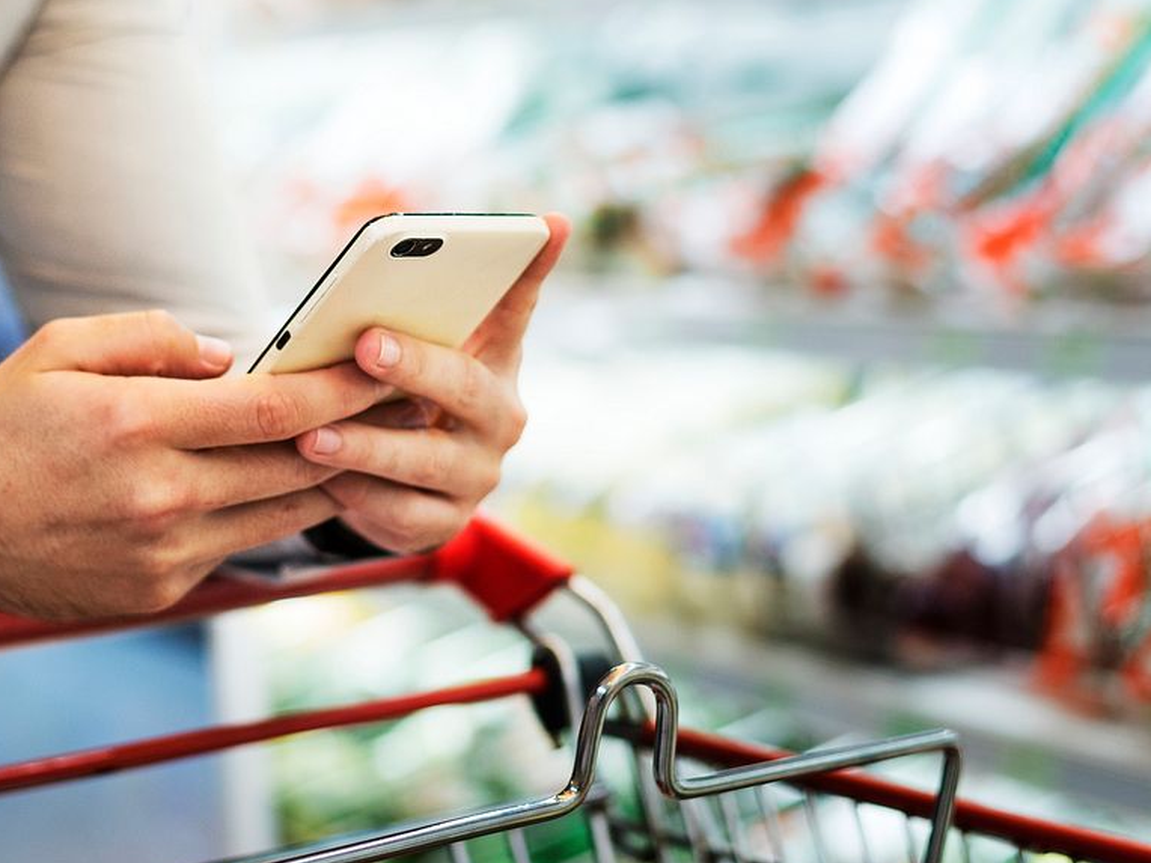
**Question:** Would you say the spot at pixel (x=6, y=0) or the spot at pixel (x=8, y=567) is farther from the camera?
**Answer:** the spot at pixel (x=6, y=0)

**Question:** Would you say the white smartphone or the spot at pixel (x=512, y=598) is farther from the camera?
**Answer:** the spot at pixel (x=512, y=598)

**Question:** Please verify whether the lens is less than 50 centimetres from the spot at pixel (x=103, y=503). Reply YES or NO.
**Answer:** NO

